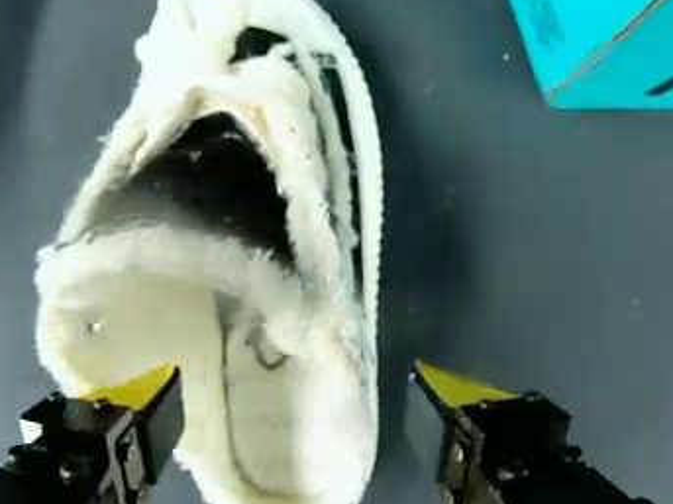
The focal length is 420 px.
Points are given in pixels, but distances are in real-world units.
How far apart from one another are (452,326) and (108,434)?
0.155 m

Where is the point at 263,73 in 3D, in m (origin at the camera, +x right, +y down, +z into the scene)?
(-0.022, -0.055, 0.119)

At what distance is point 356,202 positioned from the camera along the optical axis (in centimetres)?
14.9

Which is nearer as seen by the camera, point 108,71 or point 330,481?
point 330,481

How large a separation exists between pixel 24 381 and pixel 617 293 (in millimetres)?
354

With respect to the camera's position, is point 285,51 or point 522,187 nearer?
point 285,51

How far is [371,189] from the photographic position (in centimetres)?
15.3

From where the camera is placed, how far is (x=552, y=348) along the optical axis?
0.184 m

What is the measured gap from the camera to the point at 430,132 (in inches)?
7.38

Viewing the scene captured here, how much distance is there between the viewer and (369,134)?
15.2 centimetres

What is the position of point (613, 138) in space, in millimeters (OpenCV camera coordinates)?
(149, -57, 180)

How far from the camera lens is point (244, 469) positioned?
0.166 meters

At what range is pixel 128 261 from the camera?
75 millimetres

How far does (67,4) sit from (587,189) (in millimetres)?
339

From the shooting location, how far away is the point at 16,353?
0.207 m

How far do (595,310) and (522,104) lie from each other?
11.0cm

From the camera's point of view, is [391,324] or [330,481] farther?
[391,324]

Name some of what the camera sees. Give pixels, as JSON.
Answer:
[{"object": "shoe", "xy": [242, 269]}]
